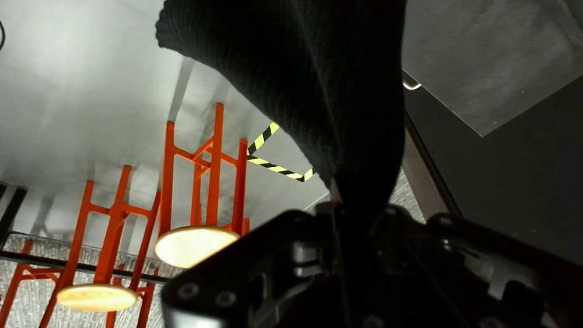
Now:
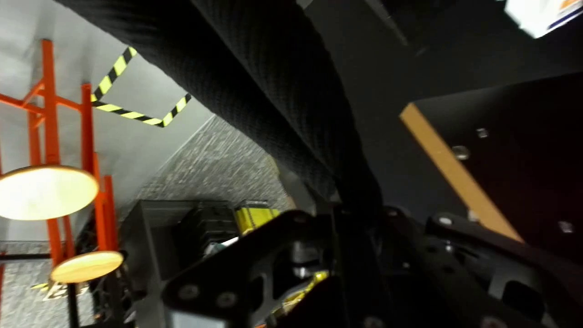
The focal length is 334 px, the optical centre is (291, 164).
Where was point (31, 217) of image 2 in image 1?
[184, 264]
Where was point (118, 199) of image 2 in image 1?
hidden
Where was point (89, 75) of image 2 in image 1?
[247, 133]
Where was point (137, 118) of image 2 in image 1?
[281, 172]
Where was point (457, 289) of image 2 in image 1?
on the gripper
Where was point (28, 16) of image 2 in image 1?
[210, 85]
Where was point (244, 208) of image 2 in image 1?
hidden
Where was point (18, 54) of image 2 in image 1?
[197, 114]
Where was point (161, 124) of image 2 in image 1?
[302, 178]
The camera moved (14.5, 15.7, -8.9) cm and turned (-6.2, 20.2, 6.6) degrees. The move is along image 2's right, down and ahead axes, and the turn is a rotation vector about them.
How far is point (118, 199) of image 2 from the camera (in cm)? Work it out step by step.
Same point in image 1: hidden, so can't triangulate
Depth by eye ≈ 272.7 cm
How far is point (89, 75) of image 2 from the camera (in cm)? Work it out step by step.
Same point in image 1: (247, 133)
Lens distortion: small
Without the rotation = (247, 133) rotated by (6.2, -20.2, -6.6) degrees = (108, 103)
Disparity in y = 103 − 75 = 28 px
Pixels from centre = 103 − 164 = -61 px
Depth = (focal length × move down − pixels from centre × move ahead) / disparity = (334 × 15.7 − (-61) × (-8.9)) / 28 = (5243.8 − 542.9) / 28 = 4700.9 / 28 = 167.9 cm
